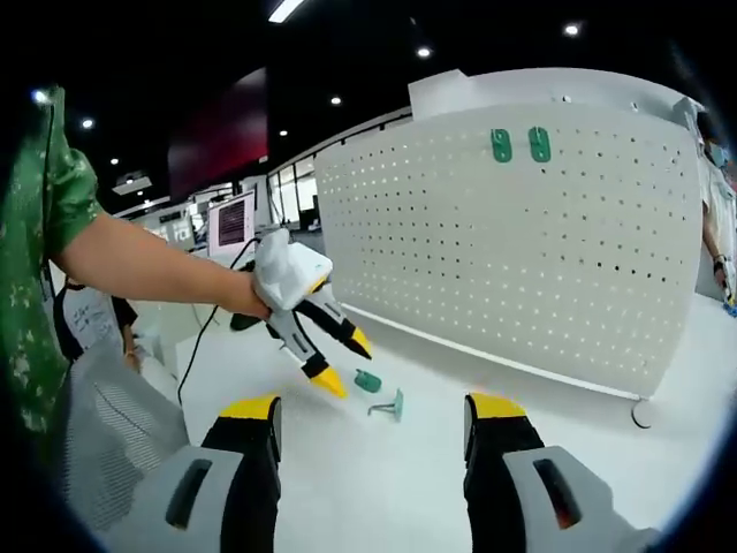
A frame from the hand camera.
is the spot at x=281, y=213 nearer to camera compared to the spot at x=417, y=429
Answer yes or no.
No
In this photo, does the spot at x=287, y=168 lie less than 10 m from the point the shot was taken from? Answer yes or no.
Yes
what is distance of the spot at x=511, y=312 to the camera
I need it in meters. Number only.
0.302
How far away from the viewer does the spot at x=438, y=472 sit in meters? Number only.
0.185
Which has the larger depth value, the spot at x=416, y=98 or the spot at x=288, y=421?
spot at x=416, y=98
